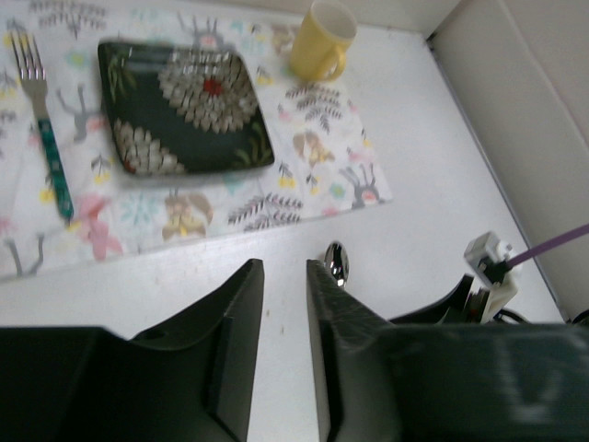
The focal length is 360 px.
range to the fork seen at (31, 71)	40.3 cm.
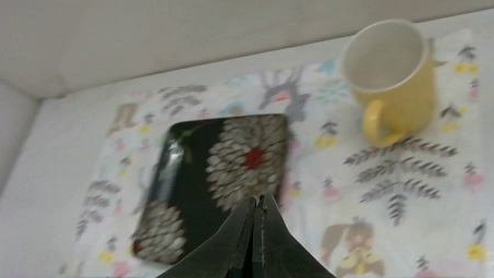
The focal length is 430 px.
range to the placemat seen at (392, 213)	41.9 cm.
